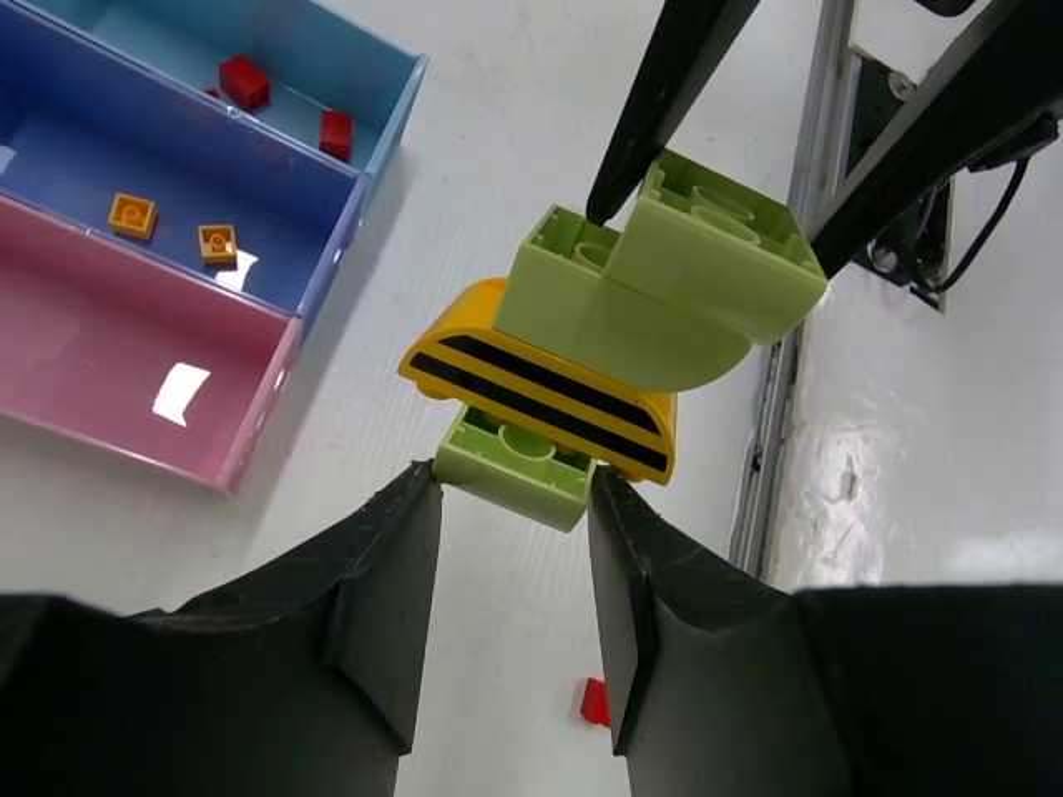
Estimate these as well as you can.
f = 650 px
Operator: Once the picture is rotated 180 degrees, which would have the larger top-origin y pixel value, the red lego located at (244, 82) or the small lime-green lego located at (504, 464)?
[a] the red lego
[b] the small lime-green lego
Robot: [a] the red lego
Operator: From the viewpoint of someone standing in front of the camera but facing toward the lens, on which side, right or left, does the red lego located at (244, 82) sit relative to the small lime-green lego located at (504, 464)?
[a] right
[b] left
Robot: [a] right
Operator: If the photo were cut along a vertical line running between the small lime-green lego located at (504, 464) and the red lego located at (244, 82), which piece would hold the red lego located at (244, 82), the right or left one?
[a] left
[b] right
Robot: [a] left
